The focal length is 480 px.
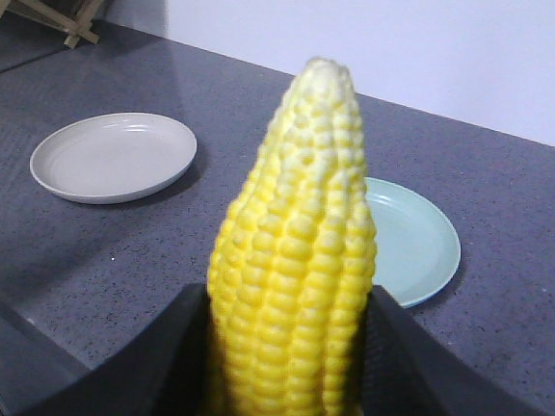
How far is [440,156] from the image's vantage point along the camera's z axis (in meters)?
0.663

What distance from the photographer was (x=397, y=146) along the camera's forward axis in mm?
679

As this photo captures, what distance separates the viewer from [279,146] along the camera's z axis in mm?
106

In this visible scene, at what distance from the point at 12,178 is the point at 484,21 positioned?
66.6 centimetres

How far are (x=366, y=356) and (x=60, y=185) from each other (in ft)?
1.898

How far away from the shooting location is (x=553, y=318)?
448mm

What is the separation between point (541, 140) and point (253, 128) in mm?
420

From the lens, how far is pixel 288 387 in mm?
101

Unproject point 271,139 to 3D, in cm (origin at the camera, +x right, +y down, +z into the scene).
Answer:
(-0.1, -1.6, 10.9)

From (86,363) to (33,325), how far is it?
0.076 m

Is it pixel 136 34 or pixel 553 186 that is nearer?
pixel 553 186

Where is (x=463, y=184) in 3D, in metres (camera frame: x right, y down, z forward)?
(0.240, -0.030, 0.611)

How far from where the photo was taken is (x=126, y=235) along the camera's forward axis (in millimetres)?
546

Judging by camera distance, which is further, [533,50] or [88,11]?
[88,11]

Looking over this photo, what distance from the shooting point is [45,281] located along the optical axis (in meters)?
0.494

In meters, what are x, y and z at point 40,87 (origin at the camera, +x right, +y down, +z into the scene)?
(-0.410, -0.210, 0.843)

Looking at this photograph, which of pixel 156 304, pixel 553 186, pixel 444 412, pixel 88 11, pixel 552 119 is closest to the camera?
pixel 444 412

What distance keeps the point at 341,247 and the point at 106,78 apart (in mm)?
866

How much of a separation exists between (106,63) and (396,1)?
547mm

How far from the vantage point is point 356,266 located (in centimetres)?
10.4

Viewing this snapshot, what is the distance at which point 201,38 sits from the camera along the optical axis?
3.172ft

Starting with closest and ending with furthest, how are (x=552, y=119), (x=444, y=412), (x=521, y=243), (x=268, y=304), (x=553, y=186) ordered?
1. (x=444, y=412)
2. (x=268, y=304)
3. (x=521, y=243)
4. (x=553, y=186)
5. (x=552, y=119)
